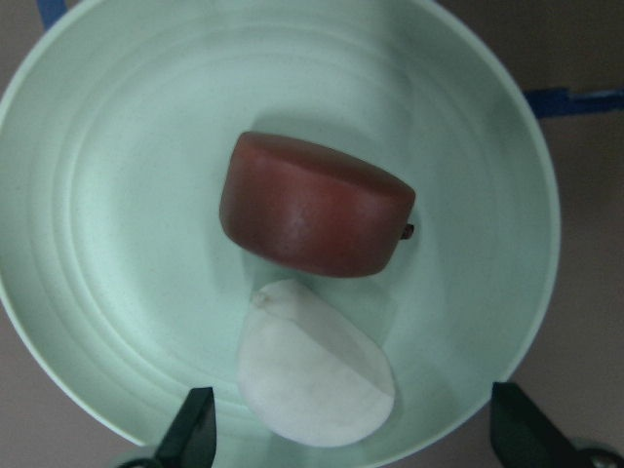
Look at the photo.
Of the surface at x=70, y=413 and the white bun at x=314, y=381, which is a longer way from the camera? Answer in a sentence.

Between the white bun at x=314, y=381 and the surface at x=70, y=413, the one that lies farther from the camera is the surface at x=70, y=413.

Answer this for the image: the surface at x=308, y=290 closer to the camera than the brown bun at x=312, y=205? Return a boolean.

False

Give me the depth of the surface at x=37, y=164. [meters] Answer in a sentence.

The camera is separated from the surface at x=37, y=164 by 0.154 meters.

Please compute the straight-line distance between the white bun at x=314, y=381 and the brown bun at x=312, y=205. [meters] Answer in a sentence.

A straight line from the white bun at x=314, y=381 to the brown bun at x=312, y=205 would be 0.072 meters long.

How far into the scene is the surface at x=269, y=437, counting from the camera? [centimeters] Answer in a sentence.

In camera coordinates, the surface at x=269, y=437 has a depth of 19.5 centimeters.

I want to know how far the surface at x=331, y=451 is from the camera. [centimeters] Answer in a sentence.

Relative to the camera, the surface at x=331, y=451 sits at a depth of 19.0 centimeters.

